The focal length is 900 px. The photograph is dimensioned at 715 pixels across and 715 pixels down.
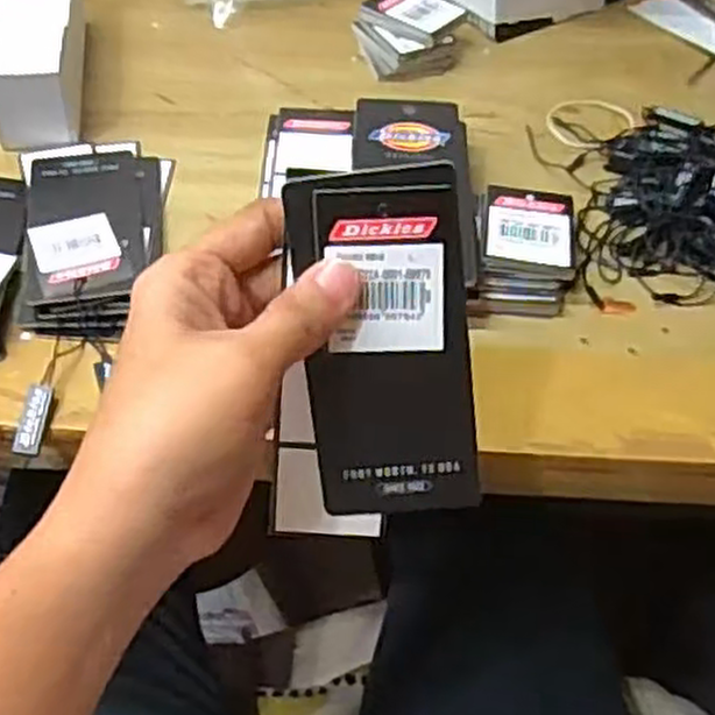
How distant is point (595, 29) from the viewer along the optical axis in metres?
0.536

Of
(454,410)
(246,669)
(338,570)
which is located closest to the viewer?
(454,410)

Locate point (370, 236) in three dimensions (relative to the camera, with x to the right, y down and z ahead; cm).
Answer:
(0.3, -3.5, 25.8)

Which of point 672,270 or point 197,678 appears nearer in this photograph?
point 672,270

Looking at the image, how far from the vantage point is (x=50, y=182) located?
40.8 centimetres

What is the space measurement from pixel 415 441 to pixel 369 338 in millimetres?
37

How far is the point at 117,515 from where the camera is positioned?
222mm

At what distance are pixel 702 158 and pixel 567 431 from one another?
0.546 feet

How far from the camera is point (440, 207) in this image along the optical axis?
255 mm

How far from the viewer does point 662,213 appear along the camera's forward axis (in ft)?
1.360

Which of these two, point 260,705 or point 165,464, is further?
point 260,705

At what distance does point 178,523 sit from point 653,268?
259 millimetres

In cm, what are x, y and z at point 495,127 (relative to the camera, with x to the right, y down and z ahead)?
(7.0, -11.9, 46.4)

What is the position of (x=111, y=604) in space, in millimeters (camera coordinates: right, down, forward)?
(-66, 66, 236)

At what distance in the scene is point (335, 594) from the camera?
0.964 metres

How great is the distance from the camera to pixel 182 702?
48.3 centimetres

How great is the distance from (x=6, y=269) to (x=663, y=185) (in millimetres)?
298

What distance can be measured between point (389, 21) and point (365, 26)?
0.015 metres

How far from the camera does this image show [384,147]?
412mm

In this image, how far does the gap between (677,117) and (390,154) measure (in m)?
0.164

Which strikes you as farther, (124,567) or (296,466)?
(296,466)

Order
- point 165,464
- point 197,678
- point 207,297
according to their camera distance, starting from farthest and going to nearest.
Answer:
point 197,678 → point 207,297 → point 165,464

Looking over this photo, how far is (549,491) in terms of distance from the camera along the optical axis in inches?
14.31
